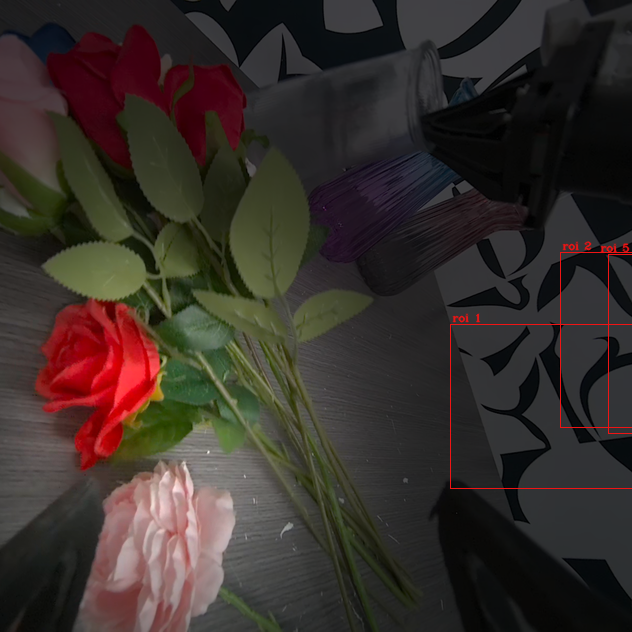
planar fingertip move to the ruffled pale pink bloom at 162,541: Left by 4 cm; down by 7 cm.
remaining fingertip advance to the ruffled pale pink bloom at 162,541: 3 cm.
